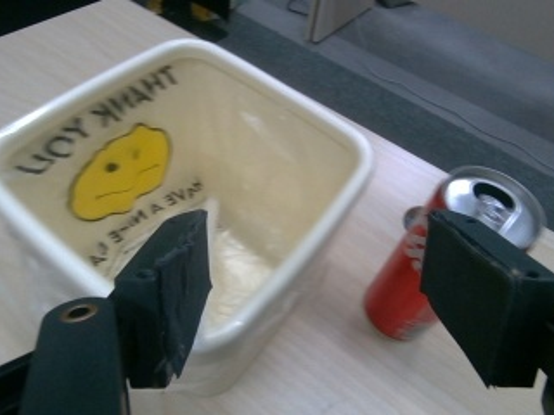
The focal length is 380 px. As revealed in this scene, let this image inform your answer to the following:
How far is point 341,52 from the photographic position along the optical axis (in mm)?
1671

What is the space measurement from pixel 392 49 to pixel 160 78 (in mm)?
1743

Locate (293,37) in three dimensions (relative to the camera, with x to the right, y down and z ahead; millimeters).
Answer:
(74, -773, 1700)

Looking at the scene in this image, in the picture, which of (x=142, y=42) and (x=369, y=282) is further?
(x=142, y=42)

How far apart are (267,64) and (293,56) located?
140 millimetres

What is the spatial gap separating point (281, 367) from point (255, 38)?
1630mm

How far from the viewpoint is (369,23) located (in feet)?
6.108

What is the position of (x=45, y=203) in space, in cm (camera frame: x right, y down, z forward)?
(-13.6, -0.3, 22.1)

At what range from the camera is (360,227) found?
1.177ft

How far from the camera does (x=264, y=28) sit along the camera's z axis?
1715 millimetres

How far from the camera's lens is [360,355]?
0.288m

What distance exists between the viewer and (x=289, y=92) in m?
0.231

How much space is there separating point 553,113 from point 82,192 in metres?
1.929

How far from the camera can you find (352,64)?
5.338 ft

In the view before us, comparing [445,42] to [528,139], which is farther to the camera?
[445,42]

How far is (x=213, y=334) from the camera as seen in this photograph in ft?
0.466

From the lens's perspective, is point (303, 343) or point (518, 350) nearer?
point (518, 350)

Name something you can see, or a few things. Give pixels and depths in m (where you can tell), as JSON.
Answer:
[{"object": "red can", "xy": [399, 277], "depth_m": 0.248}, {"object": "cream bin", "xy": [331, 185]}]
